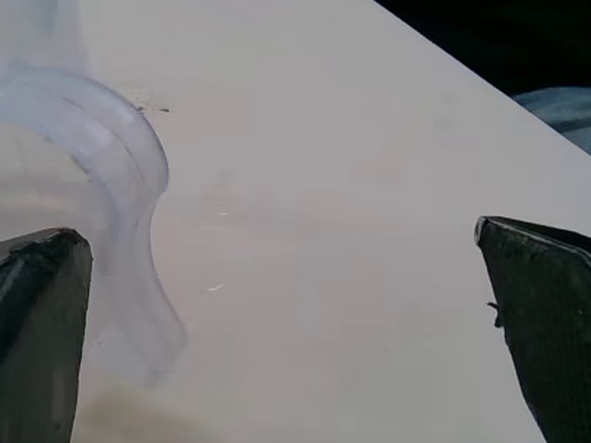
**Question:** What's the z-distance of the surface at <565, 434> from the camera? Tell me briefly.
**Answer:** Measured from the camera, the surface at <565, 434> is 0.076 metres away.

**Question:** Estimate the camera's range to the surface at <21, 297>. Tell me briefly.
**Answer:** The camera is separated from the surface at <21, 297> by 0.065 metres.

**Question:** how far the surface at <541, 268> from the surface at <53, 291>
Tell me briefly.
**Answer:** The 3D distance between the surface at <541, 268> and the surface at <53, 291> comes to 0.067 metres.

